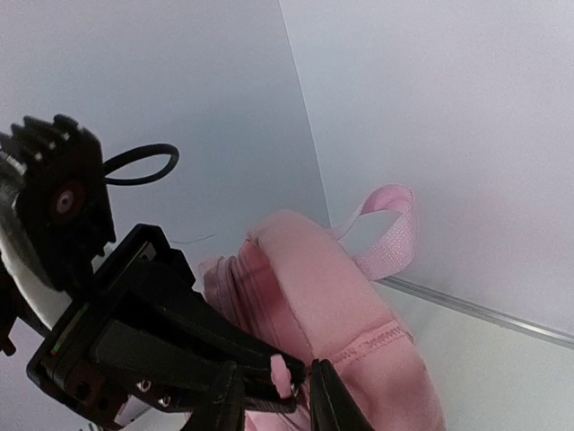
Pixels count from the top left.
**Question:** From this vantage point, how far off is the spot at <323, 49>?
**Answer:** About 578 mm.

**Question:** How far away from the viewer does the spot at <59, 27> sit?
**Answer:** Looks like 328 mm.

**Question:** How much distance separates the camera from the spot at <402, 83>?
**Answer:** 493 mm, roughly.

